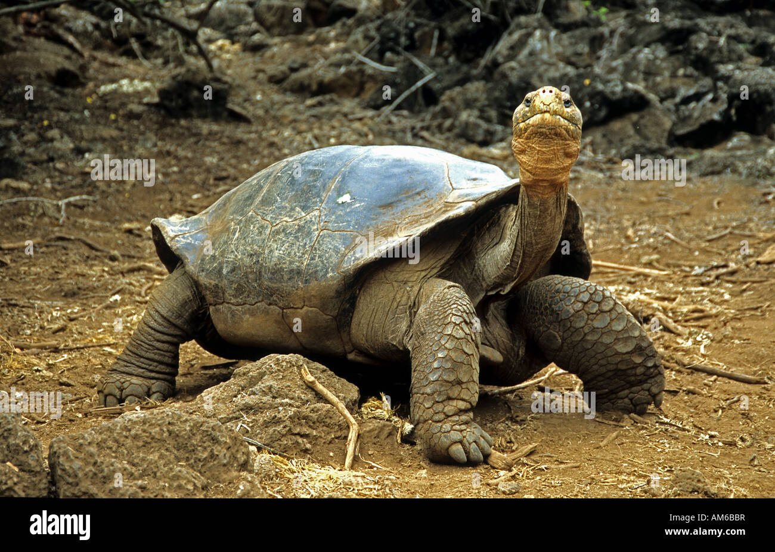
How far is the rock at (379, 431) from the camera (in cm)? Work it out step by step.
Edge pixels: (359, 430), (396, 430)
Physical size: about 16.8 cm
Size in the image = 396 - 359 = 37 px
Focal length: about 770 px
Distance from the camera = focal length * physical size / size in the image = 770 * 16.8 / 37 = 349.6 cm
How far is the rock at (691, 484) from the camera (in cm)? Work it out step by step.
Edge pixels: (673, 486), (715, 491)
Physical size: about 16.1 cm
Size in the image = sqrt((715 - 673)^2 + (491 - 486)^2) = 42 px
Distance from the camera = focal length * physical size / size in the image = 770 * 16.1 / 42 = 295.2 cm
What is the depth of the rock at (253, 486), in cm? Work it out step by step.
Edge pixels: (235, 494), (268, 494)
Physical size: about 11.2 cm
Size in the image = 268 - 235 = 33 px
Distance from the camera = focal length * physical size / size in the image = 770 * 11.2 / 33 = 261.3 cm
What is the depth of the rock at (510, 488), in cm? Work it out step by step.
Edge pixels: (496, 488), (520, 487)
Physical size: about 9.1 cm
Size in the image = sqrt((520 - 496)^2 + (488 - 487)^2) = 24 px
Distance from the camera = focal length * physical size / size in the image = 770 * 9.1 / 24 = 292.0 cm
